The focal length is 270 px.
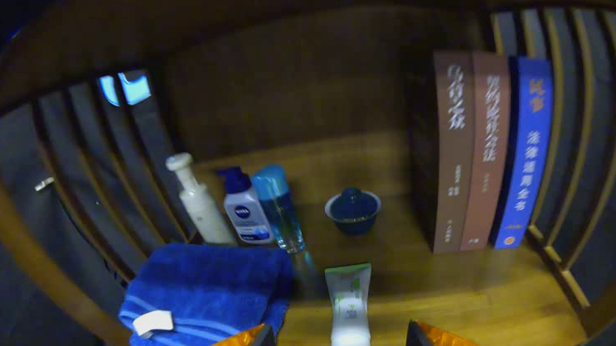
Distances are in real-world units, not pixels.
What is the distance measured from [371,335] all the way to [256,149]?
36.0cm

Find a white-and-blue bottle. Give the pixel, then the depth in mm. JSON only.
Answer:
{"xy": [244, 208], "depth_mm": 366}

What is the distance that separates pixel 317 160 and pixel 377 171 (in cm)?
10.2

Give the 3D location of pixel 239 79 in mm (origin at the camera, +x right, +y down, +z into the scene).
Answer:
(-110, -174, 398)

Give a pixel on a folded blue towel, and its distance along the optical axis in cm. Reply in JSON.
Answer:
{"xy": [208, 294], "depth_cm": 23.8}

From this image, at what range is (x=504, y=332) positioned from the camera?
0.541ft

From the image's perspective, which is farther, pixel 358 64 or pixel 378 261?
pixel 358 64

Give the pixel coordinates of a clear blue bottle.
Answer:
(279, 204)

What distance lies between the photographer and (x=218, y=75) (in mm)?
398

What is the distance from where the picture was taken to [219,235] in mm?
372

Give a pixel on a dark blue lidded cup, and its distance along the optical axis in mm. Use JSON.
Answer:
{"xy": [353, 210], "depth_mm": 349}

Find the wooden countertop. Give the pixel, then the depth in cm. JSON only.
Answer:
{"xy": [467, 302], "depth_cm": 21.7}

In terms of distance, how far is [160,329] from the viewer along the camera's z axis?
0.639ft

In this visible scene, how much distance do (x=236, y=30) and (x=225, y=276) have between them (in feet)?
1.307

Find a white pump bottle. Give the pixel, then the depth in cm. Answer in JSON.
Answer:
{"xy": [198, 199], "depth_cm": 34.5}

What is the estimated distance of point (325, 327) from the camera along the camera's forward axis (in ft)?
0.771

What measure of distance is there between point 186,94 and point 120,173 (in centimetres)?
19.1

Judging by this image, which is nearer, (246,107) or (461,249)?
(461,249)

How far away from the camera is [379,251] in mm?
329

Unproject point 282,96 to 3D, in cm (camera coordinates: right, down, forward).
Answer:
(-4.1, -13.7, 40.4)

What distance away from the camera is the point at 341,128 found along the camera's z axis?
415mm

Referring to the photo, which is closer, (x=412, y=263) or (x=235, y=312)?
(x=235, y=312)

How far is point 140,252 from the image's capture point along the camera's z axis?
1.009 feet
